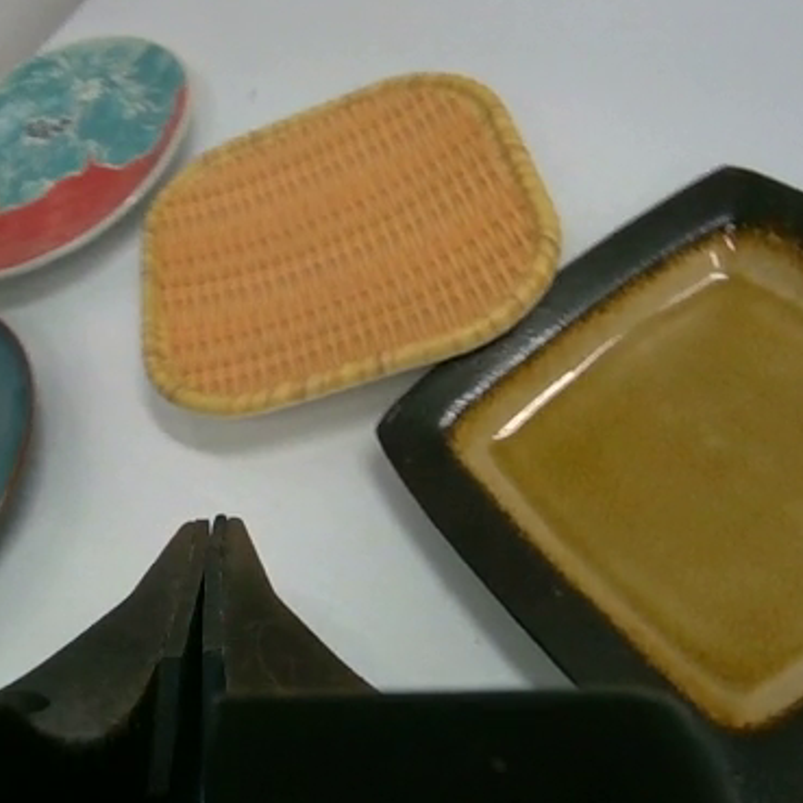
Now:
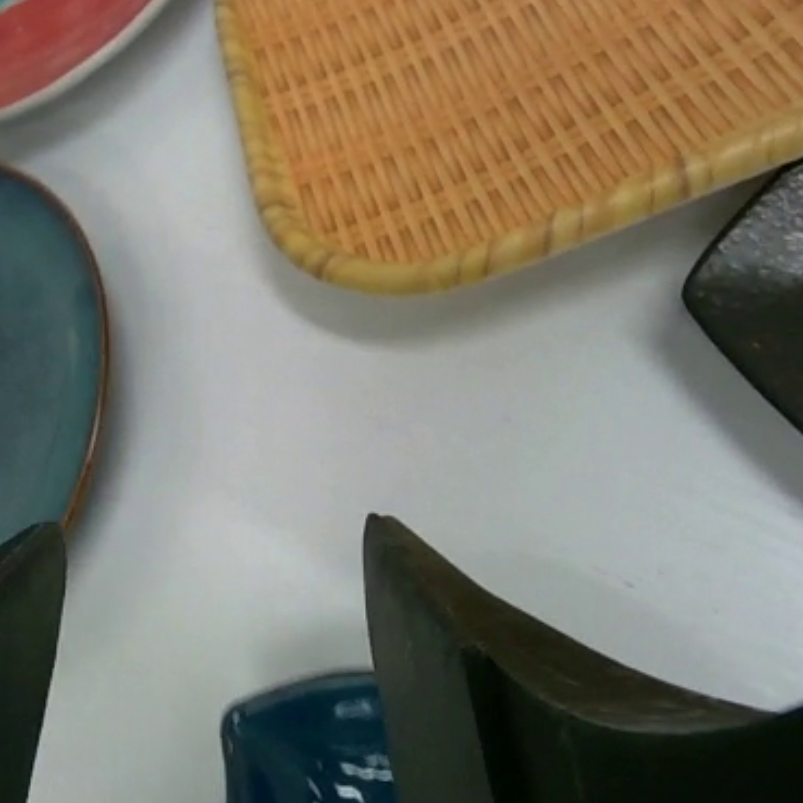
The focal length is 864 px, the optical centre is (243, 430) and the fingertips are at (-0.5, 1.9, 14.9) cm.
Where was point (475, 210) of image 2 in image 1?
[272, 370]
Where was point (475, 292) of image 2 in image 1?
[272, 425]
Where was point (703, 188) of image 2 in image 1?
[391, 370]
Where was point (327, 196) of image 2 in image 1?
[188, 354]
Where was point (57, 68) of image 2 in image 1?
[33, 253]
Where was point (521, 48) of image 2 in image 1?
[322, 282]
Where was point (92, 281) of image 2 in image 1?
[27, 390]
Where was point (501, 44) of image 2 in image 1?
[311, 278]
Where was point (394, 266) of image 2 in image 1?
[215, 397]
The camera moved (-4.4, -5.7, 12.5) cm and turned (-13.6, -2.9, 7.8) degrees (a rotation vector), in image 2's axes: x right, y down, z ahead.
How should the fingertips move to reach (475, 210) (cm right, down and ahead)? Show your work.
Same point in image 1: (272, 370)
Lens distortion: small
With the camera's turn undone = (272, 370) rotated by (13.6, 2.9, -7.8) degrees = (295, 150)
Shift in x = 295 - 475 = -180 px
Pixels from centre = 295 - 243 = 52 px
Depth = (focal length · move right - pixels from centre · move ahead) / shift = (864 · (-4.4) - 52 · 12.5) / (-180) = (-3801.6 - 650) / (-180) = -4451.6 / (-180) = 24.7 cm
Right of the camera = (x - centre x) · depth / focal length = (475 - 243) · 24.7 / 864 = 6.6 cm
Down from the camera = (y - centre y) · depth / focal length = (210 - 430) · 24.7 / 864 = -6.3 cm
Offset = (right, down, depth) - fingertips = (6.6, -6.3, 24.7) - (-0.5, 1.9, 14.9) = (7.1, -8.2, 9.8) cm
Between the fingers? no
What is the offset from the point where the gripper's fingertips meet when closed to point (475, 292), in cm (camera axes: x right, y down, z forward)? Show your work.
Same point in image 1: (272, 425)
Lens distortion: small
With the camera's turn undone = (272, 425) rotated by (13.6, 2.9, -7.8) degrees = (302, 209)
Shift in x = 302 - 475 = -173 px
Pixels from centre = 302 - 243 = 59 px
Depth = (focal length · move right - pixels from centre · move ahead) / shift = (864 · (-4.4) - 59 · 12.5) / (-173) = (-3801.6 - 737.5) / (-173) = -4539.1 / (-173) = 26.2 cm
Right of the camera = (x - centre x) · depth / focal length = (475 - 243) · 26.2 / 864 = 7.0 cm
Down from the camera = (y - centre y) · depth / focal length = (292 - 430) · 26.2 / 864 = -4.2 cm
Offset = (right, down, depth) - fingertips = (7.0, -4.2, 26.2) - (-0.5, 1.9, 14.9) = (7.5, -6.1, 11.3) cm
Between the fingers? no
